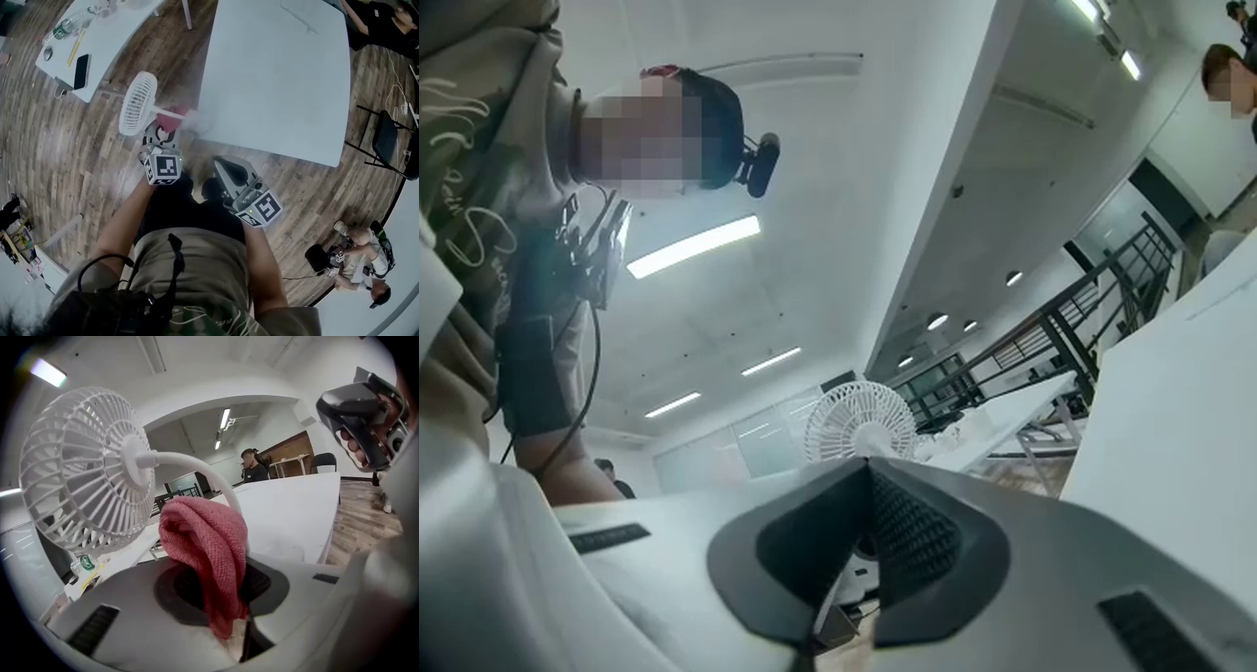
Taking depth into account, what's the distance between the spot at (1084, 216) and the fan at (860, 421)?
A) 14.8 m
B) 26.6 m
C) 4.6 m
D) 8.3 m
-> D
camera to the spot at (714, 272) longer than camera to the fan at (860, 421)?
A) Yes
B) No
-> A
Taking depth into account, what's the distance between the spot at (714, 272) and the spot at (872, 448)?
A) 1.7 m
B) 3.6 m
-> B
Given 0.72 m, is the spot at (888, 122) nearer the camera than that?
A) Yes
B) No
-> B
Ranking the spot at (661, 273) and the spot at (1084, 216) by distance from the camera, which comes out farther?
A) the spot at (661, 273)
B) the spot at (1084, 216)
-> B
